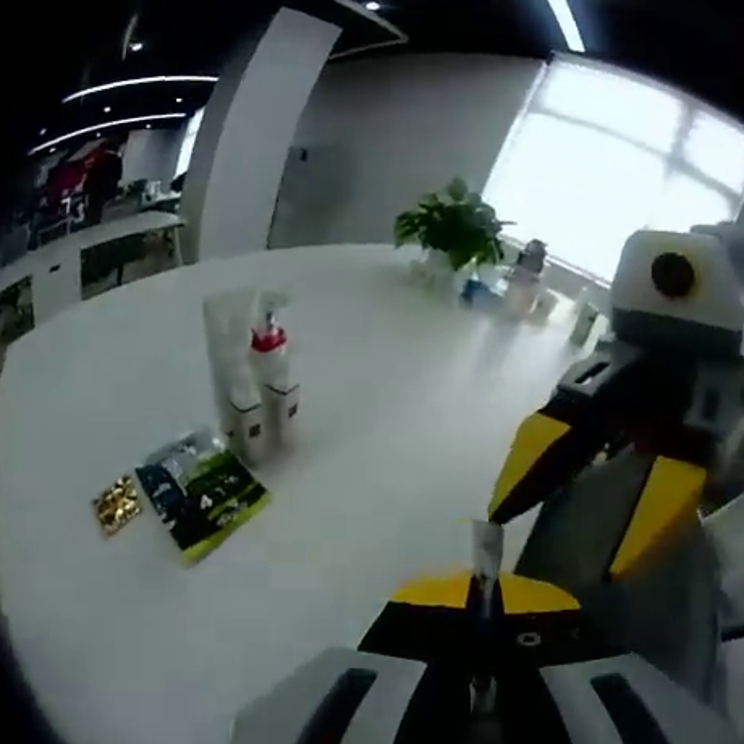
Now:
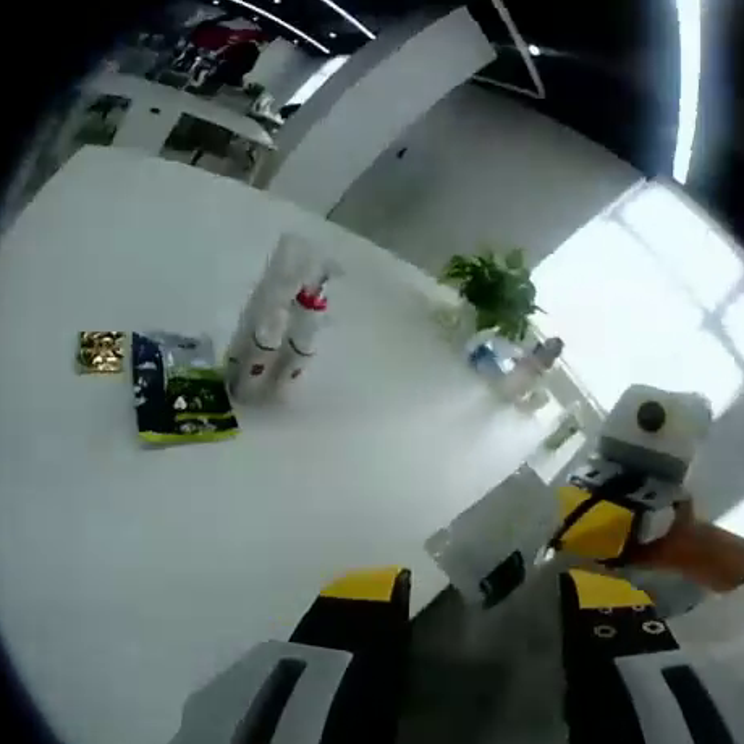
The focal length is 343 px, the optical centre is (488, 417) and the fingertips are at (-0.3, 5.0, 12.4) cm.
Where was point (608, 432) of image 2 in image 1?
[619, 303]
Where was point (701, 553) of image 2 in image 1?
out of view
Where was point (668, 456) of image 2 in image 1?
[713, 327]
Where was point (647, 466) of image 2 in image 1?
[687, 344]
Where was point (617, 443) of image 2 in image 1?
[633, 316]
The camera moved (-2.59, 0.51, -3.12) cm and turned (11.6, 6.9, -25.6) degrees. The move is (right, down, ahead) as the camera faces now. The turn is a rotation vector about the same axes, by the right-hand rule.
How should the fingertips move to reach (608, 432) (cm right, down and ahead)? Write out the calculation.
In image 1: (619, 303)
Lens distortion: too large to triangulate
Estimated depth ≈ 25.3 cm
Right of the camera ≈ 9.3 cm
Down from the camera ≈ 1.2 cm
Offset = (right, down, depth) - fingertips = (9.3, 1.2, 25.3) - (-0.3, 5.0, 12.4) = (9.6, -3.8, 12.9) cm
Would closing now pinch that exact spot? no
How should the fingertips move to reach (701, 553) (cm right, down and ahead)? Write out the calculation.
In image 1: out of view, so can't triangulate
Estimated depth ≈ 26.9 cm
Right of the camera ≈ 20.9 cm
Down from the camera ≈ 13.4 cm
Offset = (right, down, depth) - fingertips = (20.9, 13.4, 26.9) - (-0.3, 5.0, 12.4) = (21.2, 8.4, 14.5) cm
Would closing now pinch that exact spot? no
